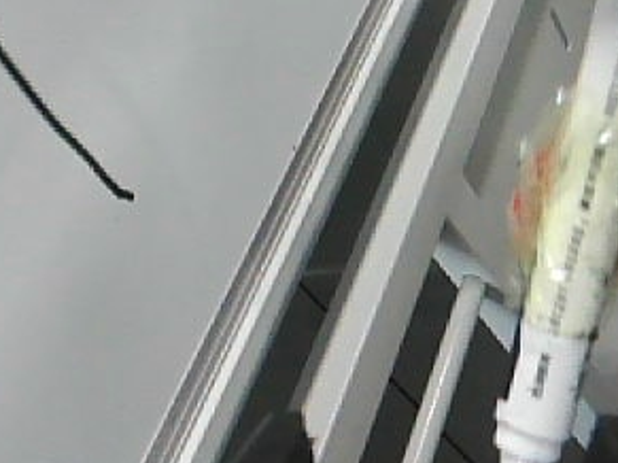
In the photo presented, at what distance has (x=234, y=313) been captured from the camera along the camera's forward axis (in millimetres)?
290

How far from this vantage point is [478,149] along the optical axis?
39.9cm

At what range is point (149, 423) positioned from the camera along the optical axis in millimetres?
264

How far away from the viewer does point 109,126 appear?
0.842 ft

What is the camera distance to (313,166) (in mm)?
319

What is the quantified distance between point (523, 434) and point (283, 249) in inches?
5.06

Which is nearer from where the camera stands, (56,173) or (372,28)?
(56,173)

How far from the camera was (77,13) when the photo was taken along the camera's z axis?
25.0 centimetres

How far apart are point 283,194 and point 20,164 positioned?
0.090 m

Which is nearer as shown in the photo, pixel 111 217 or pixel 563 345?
pixel 563 345

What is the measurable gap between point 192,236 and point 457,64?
15.3 cm

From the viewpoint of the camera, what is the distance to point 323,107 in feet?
1.068

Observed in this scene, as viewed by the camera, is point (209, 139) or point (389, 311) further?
point (389, 311)

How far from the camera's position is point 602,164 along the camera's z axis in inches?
7.13

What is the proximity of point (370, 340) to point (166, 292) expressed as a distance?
0.264ft

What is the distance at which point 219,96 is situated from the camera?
0.287 metres

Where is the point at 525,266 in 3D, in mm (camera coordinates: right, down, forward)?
(43, 7, 205)

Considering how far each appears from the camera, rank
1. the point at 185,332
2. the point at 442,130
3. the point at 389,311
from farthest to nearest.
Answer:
the point at 442,130, the point at 389,311, the point at 185,332

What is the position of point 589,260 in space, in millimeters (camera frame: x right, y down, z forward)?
(50, 5, 184)

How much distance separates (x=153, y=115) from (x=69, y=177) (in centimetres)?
3.1

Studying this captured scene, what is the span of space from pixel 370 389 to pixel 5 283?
0.129 metres

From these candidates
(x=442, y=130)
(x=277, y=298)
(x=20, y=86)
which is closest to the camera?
(x=20, y=86)

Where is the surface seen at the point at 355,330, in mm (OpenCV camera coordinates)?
(15, 31, 327)
